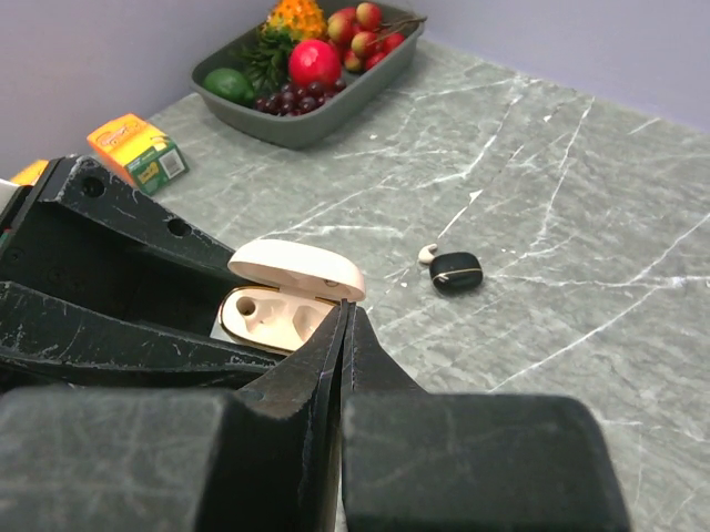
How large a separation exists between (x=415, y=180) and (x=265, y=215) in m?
0.20

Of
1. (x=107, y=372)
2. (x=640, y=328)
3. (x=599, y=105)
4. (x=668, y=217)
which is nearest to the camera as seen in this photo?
(x=107, y=372)

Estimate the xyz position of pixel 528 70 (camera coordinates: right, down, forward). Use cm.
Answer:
(26.7, -31.3, 69.9)

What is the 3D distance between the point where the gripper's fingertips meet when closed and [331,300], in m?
0.03

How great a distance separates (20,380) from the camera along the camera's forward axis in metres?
0.14

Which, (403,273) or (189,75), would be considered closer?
(403,273)

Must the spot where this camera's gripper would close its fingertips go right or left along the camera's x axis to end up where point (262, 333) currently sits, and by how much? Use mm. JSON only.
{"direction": "left", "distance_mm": 34}

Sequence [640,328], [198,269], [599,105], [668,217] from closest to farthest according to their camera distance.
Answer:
1. [198,269]
2. [640,328]
3. [668,217]
4. [599,105]

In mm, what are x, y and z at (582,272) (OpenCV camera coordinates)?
(236, 9, 466)

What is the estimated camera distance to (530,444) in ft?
0.10

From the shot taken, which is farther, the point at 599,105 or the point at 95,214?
the point at 599,105

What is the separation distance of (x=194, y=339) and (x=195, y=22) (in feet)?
2.39

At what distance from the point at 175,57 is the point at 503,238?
60.6cm

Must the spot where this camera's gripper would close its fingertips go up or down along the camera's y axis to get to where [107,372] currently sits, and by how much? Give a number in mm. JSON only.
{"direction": "down", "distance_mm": 19}

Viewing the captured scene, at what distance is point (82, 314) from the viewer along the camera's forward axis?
14.6 cm

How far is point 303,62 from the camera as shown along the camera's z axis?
63.4 centimetres

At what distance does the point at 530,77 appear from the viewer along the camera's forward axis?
2.272ft

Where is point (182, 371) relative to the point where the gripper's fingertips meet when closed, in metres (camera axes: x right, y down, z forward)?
(-0.061, 0.021, 0.010)

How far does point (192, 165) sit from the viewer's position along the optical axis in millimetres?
615

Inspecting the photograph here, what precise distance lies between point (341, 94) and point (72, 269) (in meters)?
0.49

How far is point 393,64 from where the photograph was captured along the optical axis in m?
0.66

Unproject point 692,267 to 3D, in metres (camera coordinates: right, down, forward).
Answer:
(0.351, 0.004, 0.460)

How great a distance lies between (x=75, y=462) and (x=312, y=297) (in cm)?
14.3

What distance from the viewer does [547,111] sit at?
636mm

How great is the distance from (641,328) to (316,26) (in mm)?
624

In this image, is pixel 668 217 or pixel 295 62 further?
pixel 295 62

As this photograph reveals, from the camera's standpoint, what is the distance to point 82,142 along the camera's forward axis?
66.6 centimetres
